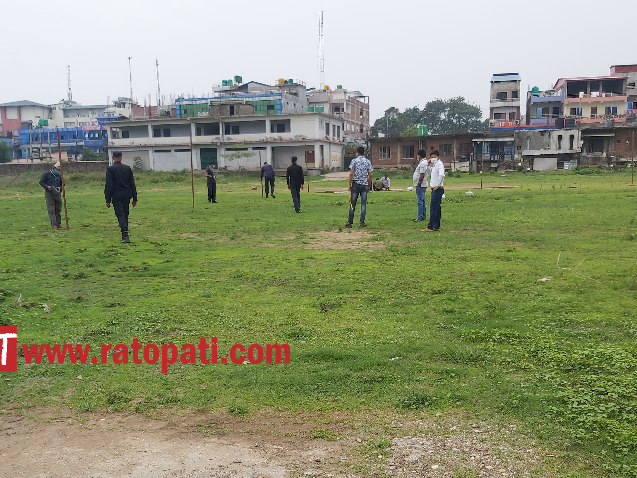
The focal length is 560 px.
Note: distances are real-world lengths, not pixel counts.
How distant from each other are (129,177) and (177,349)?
25.5 feet

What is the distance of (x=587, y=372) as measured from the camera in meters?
4.09

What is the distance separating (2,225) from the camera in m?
15.0

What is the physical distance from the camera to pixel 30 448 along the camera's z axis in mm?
3457

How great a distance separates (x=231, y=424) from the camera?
143 inches

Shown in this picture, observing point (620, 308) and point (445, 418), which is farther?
point (620, 308)

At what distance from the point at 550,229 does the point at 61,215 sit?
12.2m

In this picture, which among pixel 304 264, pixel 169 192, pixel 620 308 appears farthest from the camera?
pixel 169 192

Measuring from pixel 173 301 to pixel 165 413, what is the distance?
2.82 metres

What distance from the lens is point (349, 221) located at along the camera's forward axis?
1309cm

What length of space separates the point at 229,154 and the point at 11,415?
5622cm

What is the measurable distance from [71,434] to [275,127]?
187 ft

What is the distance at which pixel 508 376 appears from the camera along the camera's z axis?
163 inches

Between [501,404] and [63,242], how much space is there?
33.2 feet

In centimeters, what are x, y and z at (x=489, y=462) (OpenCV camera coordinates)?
(94, 123, 304)

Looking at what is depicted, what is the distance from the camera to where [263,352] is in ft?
15.8

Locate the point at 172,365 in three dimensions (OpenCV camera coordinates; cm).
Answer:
(-122, 105, 466)

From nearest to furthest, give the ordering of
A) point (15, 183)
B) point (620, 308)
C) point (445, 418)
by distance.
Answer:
point (445, 418) → point (620, 308) → point (15, 183)

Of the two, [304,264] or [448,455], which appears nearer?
[448,455]

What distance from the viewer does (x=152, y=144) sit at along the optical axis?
61402 millimetres

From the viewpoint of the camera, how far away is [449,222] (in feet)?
43.2

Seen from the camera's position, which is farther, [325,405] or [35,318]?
[35,318]

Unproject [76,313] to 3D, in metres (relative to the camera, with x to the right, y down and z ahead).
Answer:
(-2.63, 0.81, 6.12)
